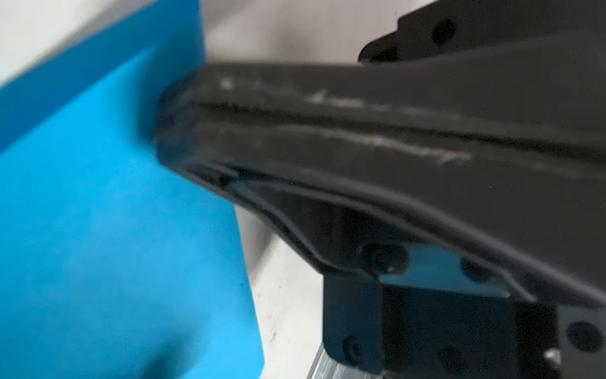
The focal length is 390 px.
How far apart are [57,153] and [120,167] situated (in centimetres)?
1.3

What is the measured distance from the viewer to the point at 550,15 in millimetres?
103

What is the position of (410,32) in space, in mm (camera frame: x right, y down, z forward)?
(29, -42, 123)

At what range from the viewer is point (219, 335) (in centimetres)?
11.4

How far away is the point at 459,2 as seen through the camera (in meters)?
0.115

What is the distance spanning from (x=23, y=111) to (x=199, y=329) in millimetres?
75

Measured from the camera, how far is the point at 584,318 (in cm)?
9.0

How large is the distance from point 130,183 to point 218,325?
6.3 centimetres

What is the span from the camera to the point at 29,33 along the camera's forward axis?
0.039 meters

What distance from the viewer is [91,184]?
0.054m

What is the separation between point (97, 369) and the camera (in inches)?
2.63

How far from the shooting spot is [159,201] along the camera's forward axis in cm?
7.2

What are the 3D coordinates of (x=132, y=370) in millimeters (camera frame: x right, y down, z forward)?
(-36, 36, 77)

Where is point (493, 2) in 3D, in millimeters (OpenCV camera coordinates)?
(45, -43, 111)

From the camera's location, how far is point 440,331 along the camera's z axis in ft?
0.375
